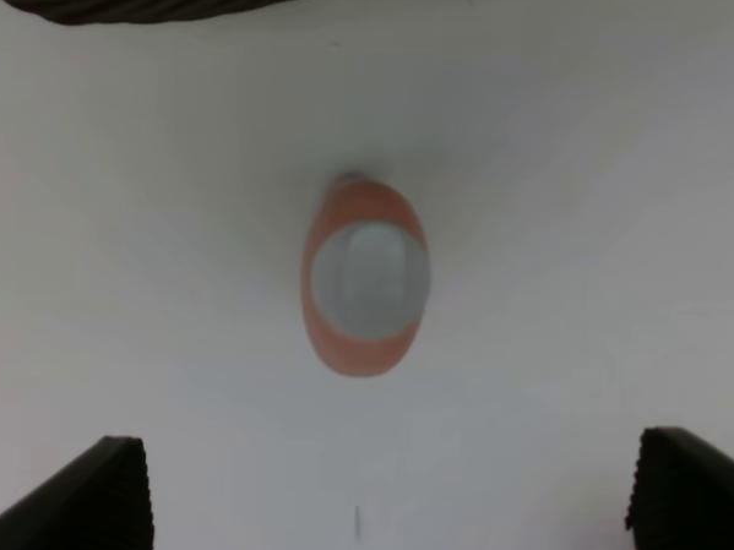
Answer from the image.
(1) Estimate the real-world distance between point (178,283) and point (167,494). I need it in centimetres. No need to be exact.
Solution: 8 centimetres.
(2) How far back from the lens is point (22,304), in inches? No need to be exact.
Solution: 11 inches.
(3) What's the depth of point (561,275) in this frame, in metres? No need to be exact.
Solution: 0.28 metres.
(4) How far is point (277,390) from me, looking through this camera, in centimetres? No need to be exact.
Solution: 28 centimetres.
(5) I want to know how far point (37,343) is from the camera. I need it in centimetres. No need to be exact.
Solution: 27 centimetres.
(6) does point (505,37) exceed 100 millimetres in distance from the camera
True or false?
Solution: True.
